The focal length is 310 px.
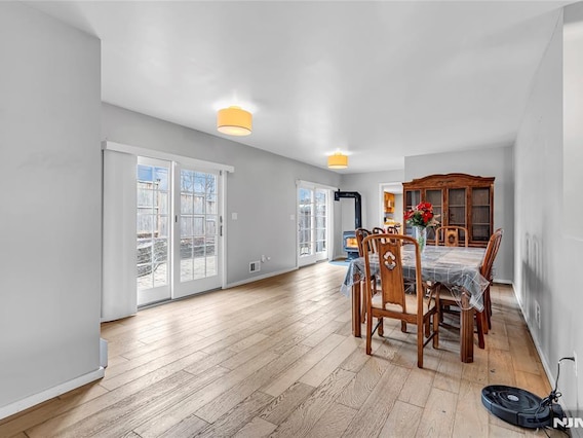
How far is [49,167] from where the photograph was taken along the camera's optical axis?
6.24 ft

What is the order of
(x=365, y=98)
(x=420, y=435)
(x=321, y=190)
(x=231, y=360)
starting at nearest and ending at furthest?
1. (x=420, y=435)
2. (x=231, y=360)
3. (x=365, y=98)
4. (x=321, y=190)

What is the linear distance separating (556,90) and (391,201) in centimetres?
718

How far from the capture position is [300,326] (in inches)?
126

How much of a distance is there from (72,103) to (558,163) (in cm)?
313

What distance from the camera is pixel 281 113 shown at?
368 cm

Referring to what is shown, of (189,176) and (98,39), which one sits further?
(189,176)

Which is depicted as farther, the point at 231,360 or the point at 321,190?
the point at 321,190

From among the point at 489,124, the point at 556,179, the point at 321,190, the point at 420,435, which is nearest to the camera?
the point at 420,435

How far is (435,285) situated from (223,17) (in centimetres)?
258

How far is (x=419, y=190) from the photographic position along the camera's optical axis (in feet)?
19.2

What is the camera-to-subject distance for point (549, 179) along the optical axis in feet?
7.20

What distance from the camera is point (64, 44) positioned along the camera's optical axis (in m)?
1.98

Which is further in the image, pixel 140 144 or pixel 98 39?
pixel 140 144

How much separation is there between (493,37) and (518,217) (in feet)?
9.91

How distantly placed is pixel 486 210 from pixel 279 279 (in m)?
3.77

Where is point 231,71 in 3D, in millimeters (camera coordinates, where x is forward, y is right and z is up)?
(2616, -510, 1248)

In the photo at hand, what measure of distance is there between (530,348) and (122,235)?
4097 millimetres

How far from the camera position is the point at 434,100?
10.9 ft

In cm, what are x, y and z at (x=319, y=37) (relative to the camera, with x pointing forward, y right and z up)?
(213, 19, 125)

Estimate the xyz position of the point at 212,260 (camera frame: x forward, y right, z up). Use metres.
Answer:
(4.76, -1.21, -0.64)

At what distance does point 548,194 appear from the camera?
2.23 m

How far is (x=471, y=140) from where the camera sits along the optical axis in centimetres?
503
